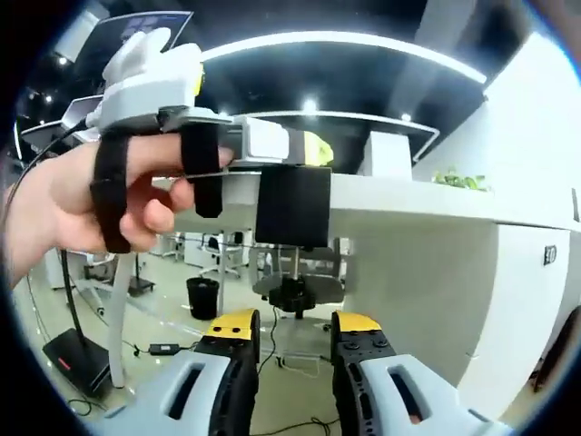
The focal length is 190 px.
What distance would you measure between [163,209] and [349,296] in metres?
1.046

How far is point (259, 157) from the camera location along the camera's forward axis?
102 mm

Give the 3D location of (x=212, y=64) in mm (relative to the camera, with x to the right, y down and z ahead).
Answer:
(-1242, -2214, 1869)

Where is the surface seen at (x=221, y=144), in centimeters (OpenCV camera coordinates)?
(-4.3, -4.1, 9.6)

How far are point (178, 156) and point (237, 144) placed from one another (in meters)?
0.034

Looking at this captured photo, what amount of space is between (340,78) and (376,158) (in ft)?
4.530

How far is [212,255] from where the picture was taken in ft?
7.178

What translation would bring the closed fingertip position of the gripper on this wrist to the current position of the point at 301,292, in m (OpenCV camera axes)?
(-0.010, 0.001, 0.011)

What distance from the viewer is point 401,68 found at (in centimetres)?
166.5

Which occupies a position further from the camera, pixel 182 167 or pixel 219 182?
pixel 219 182

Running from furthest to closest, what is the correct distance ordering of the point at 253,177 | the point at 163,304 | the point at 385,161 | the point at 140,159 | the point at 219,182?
1. the point at 385,161
2. the point at 163,304
3. the point at 253,177
4. the point at 219,182
5. the point at 140,159

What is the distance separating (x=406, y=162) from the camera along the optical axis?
2.721m

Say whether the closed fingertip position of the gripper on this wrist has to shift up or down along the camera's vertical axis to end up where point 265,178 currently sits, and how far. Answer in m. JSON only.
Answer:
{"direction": "up", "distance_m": 0.083}

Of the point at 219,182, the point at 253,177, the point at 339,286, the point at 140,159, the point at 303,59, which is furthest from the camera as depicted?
the point at 303,59

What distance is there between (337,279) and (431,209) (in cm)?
110.2

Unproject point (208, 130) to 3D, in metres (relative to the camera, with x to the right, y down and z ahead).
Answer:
(-0.046, -0.044, 0.081)

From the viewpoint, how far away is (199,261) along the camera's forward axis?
7.409 ft

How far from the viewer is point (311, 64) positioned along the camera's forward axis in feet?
6.502

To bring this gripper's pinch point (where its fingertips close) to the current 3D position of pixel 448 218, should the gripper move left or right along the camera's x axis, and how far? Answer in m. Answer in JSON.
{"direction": "right", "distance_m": 0.112}

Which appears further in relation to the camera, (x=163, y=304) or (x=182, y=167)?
(x=163, y=304)

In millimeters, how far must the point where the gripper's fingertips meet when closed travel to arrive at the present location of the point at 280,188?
80

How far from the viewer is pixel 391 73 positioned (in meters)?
1.816

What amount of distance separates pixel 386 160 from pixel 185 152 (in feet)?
10.508

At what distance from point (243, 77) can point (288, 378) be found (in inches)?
133.11

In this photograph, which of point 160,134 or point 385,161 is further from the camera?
point 385,161

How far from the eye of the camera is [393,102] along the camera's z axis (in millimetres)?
2398

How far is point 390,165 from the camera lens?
276.3 cm
